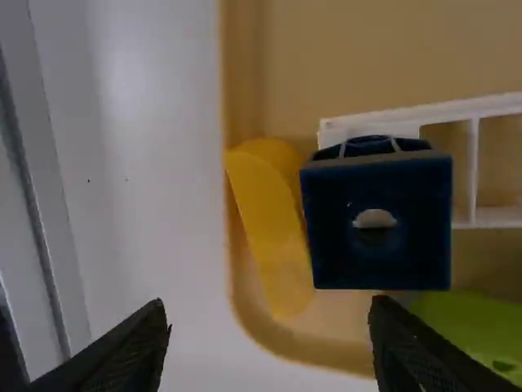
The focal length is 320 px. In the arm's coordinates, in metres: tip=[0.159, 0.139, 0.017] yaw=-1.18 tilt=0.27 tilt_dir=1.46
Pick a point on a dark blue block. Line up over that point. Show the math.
Dark blue block: at (379, 224)
Going straight down, the gripper lands at: (288, 260)
Error right in the image ≈ 0.031 m
Error up in the image ≈ 0.024 m
Image right, in the arm's axes = (cos(yaw), sin(yaw)) = (cos(-1.18), sin(-1.18)) = (0.381, -0.925)
Image up, in the arm's axes = (-sin(yaw), cos(yaw)) = (0.925, 0.381)
Move = error right × image right + error up × image up = 0.031 × (0.381, -0.925) + 0.024 × (0.925, 0.381) = (0.034, -0.020) m
New position = tip + move = (0.159, 0.139) + (0.034, -0.020) = (0.193, 0.119) m
Length of the move = √(0.034² + (-0.020)²) = 0.039 m
Lined up before the move (within 0.02 m)? 0.039 ≥ 0.02, so no
